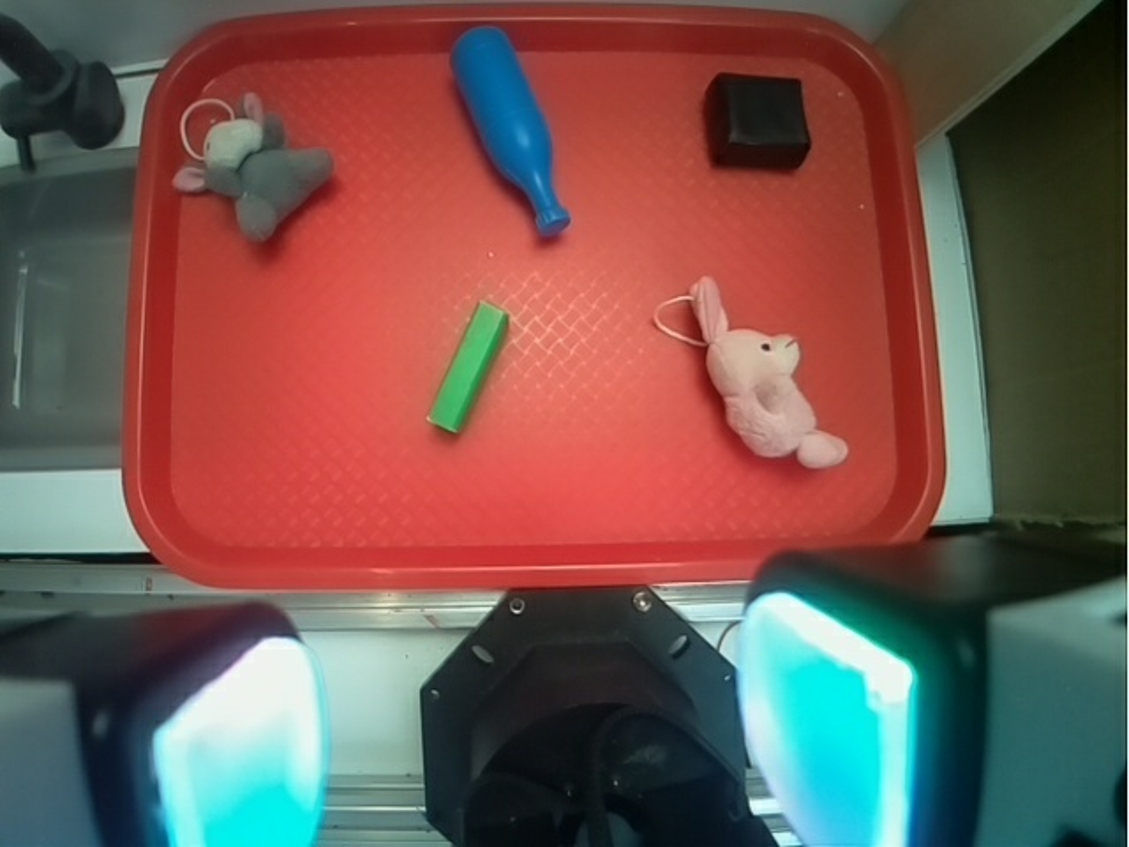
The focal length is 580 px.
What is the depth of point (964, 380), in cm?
29.8
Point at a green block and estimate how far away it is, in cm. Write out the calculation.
Location: (468, 366)
Edge pixels: (442, 430), (497, 307)
Apparent size = sqrt((497 - 442)^2 + (430 - 307)^2) = 135 px
Actual size: about 6.0 cm
Depth = focal length * actual size / apparent size = 580 * 6.0 / 135 = 25.8 cm
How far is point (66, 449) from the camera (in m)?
0.280
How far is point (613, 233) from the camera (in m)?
0.292
